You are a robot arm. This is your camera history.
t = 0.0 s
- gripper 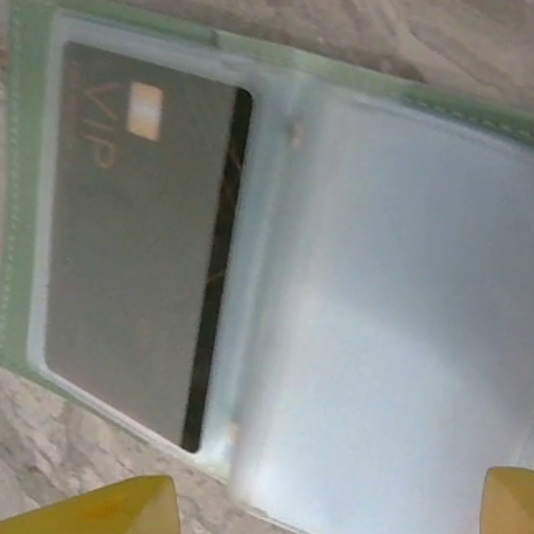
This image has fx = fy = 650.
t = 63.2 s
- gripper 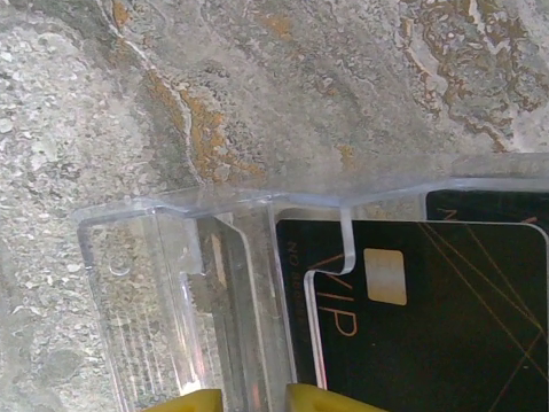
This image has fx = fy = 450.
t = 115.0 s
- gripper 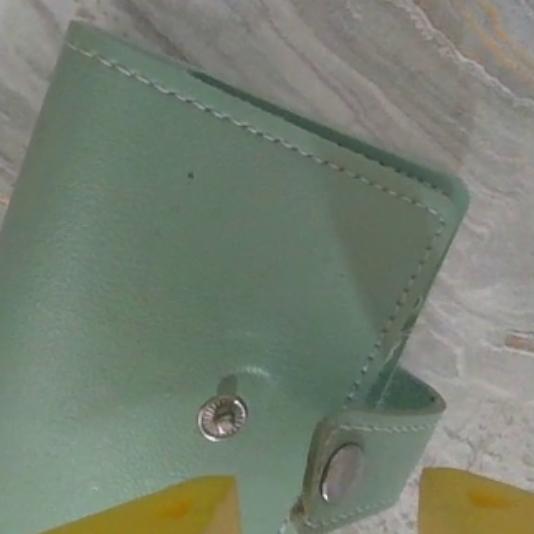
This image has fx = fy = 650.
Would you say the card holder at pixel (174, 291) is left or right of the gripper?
Left
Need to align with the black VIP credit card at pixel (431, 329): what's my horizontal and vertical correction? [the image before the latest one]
Right by 0.033 m, up by 0.021 m
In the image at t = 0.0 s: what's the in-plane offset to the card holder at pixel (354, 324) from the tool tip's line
Right by 0.006 m, up by 0.001 m
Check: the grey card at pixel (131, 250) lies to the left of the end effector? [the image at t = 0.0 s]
Yes
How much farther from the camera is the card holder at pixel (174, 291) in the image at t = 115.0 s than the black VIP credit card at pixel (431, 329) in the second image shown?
0.023 m
